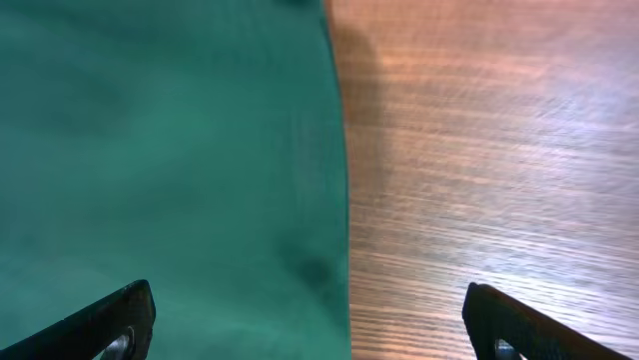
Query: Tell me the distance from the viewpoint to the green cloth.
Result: Its depth is about 0.161 metres.
